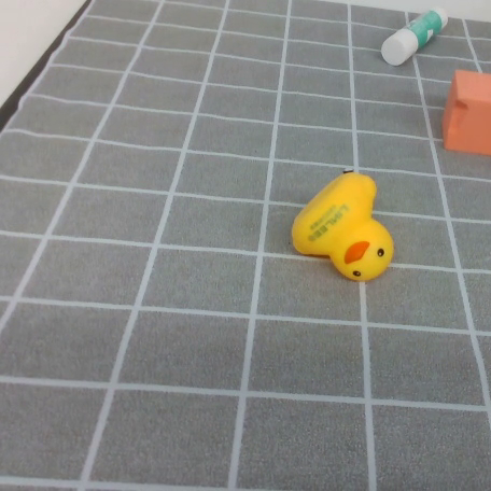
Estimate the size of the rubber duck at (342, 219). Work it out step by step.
Real size ≈ 4.5 cm
Edges: (309, 202), (393, 246)
Size in pixels = √((393 − 309)² + (246 − 202)²) = 95 px
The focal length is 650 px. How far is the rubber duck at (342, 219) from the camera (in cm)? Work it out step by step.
Distance = focal length × real size / size in pixels = 650 × 4.5 / 95 = 30.8 cm
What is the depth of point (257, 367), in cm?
26.6
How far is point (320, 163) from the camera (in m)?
0.379
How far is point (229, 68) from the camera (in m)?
0.443
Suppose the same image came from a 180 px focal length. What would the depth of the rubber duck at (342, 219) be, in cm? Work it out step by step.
Distance = focal length × real size / size in pixels = 180 × 4.5 / 95 = 8.5 cm
